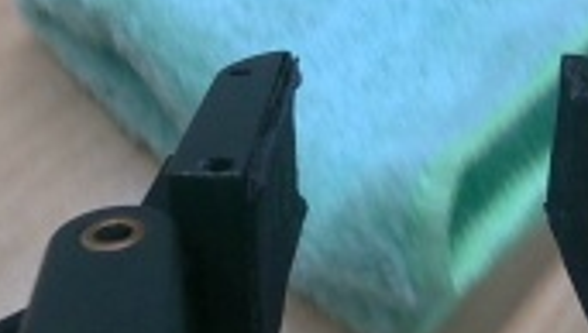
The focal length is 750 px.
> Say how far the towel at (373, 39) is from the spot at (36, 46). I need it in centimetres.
They're about 8.1 centimetres apart.
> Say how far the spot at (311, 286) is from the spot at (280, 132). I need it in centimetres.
They're about 7.3 centimetres apart.
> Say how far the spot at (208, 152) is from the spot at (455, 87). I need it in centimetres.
They're about 9.7 centimetres apart.
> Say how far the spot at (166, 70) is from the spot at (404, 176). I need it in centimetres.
They're about 5.6 centimetres apart.
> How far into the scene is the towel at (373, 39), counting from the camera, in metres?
Around 0.168 metres.
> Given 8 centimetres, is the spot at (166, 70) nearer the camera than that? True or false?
False
